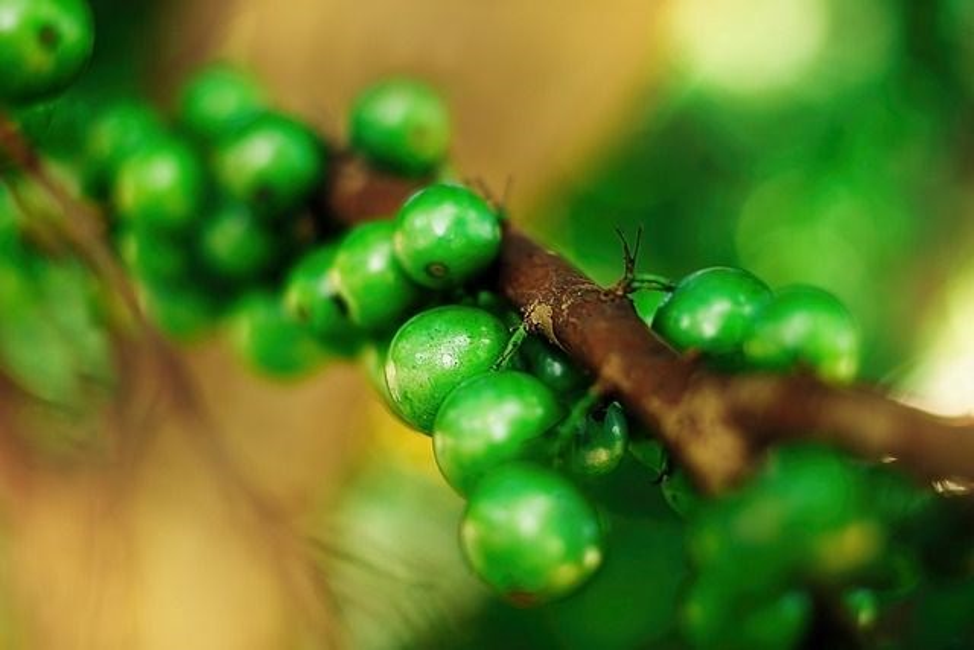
**Question:** Measure the width of the round fruit located at x=530, y=535 from the image.
**Answer:** 1.3 cm

**Question:** How far from the camera would you say the round fruit located at x=530, y=535 is?
A) 9.7 cm
B) 14.6 cm
**Answer:** B) 14.6 cm

**Question:** Actual length of the cluster of green berry located at x=758, y=325, please.
**Answer:** 2.2 cm

**Question:** What's the depth of the cluster of green berry located at x=758, y=325 in this frame?
A) 26.7 cm
B) 16.2 cm
**Answer:** B) 16.2 cm

